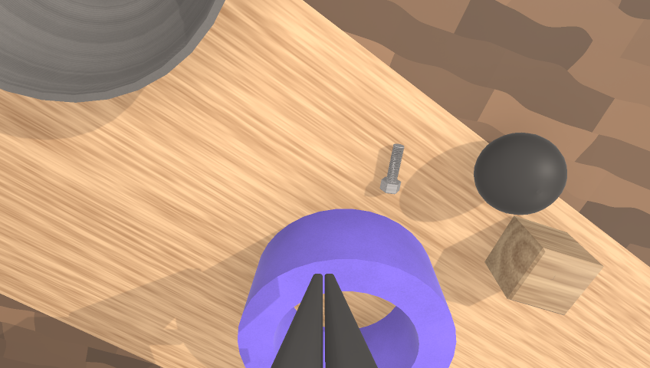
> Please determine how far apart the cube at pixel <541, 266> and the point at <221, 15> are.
roughly 19.7 cm
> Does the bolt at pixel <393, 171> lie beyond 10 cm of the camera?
yes
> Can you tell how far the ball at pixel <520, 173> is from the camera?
roughly 15.6 cm
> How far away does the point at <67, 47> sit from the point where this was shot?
roughly 15.8 cm
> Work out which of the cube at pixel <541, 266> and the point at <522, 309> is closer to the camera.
the cube at pixel <541, 266>
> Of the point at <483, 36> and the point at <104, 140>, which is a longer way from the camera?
the point at <104, 140>
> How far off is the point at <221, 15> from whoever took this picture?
roughly 16.7 cm
